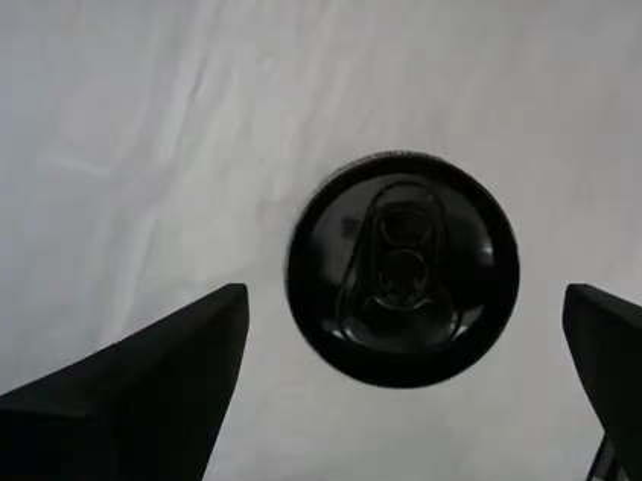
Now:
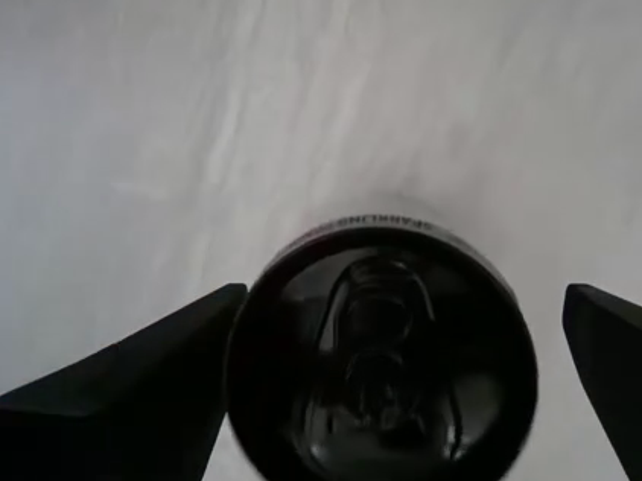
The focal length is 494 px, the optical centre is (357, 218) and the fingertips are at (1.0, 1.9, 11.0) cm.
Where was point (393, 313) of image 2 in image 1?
[418, 221]
